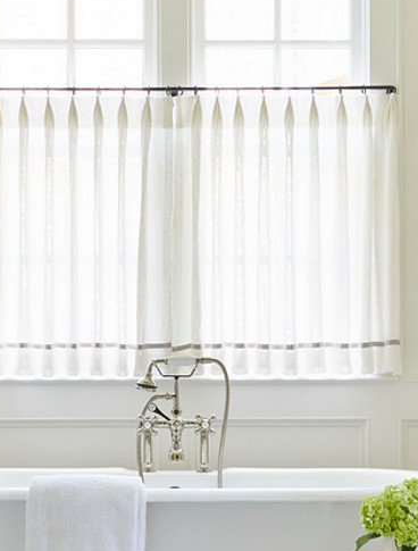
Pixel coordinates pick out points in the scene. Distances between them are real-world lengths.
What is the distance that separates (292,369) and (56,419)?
85cm

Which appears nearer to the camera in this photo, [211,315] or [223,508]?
[223,508]

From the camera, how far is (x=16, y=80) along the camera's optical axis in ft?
12.3

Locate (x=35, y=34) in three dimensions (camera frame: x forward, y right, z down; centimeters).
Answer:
(376, -64, -89)

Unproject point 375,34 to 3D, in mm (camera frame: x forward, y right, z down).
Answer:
(3689, 597, -864)

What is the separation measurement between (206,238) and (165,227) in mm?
149

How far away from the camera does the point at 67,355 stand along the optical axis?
11.7 ft

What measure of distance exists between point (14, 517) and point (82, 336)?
0.91 m

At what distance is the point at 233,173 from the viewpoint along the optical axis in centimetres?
362

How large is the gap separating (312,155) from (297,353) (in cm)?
70

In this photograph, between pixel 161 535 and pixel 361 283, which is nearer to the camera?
pixel 161 535

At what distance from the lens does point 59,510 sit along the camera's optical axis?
271 cm

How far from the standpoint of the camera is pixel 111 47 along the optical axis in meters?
3.76

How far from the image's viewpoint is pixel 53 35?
12.3 feet

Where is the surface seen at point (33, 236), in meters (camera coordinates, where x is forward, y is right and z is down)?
(3.59, -0.62, -0.14)

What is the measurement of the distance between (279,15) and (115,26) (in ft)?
2.00

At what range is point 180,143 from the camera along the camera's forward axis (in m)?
3.62

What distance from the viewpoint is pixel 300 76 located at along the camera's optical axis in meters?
3.78

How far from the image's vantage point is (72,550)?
2696mm

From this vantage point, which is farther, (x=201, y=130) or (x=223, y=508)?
(x=201, y=130)

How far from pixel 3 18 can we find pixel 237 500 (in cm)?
203
